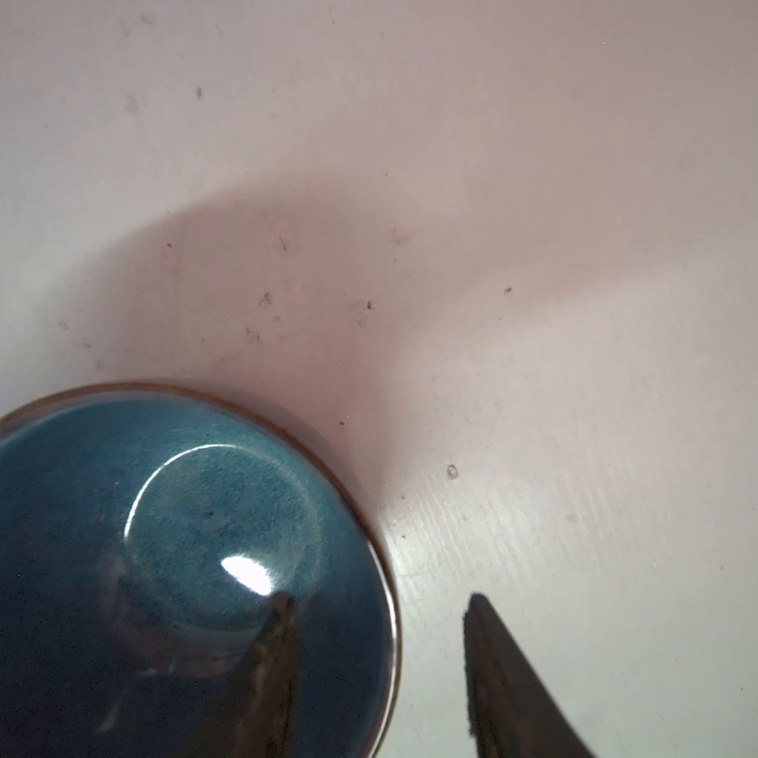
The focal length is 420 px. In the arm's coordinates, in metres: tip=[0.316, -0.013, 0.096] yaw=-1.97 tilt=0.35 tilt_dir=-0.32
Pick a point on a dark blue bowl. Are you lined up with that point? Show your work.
Dark blue bowl: at (142, 570)
Spot straight below the gripper: (384, 480)
Gap right in the picture: about -0.096 m
Gap up in the picture: about -0.032 m
Picture right, in the arm's axes = (cos(yaw), sin(yaw)) = (cos(-1.97), sin(-1.97)) = (-0.389, -0.921)
Picture up, in the arm's axes = (-sin(yaw), cos(yaw)) = (0.921, -0.389)
Move = gap right * picture right + gap up * picture up = -0.096 * (-0.389, -0.921) + (-0.032) * (0.921, -0.389) = (0.008, 0.101) m
Target = tip + move = (0.316, -0.013) + (0.008, 0.101) = (0.324, 0.088) m
Length of the move = sqrt(0.008^2 + 0.101^2) = 0.101 m
Lined up (within 0.02 m)? 0.101 >= 0.02, so no
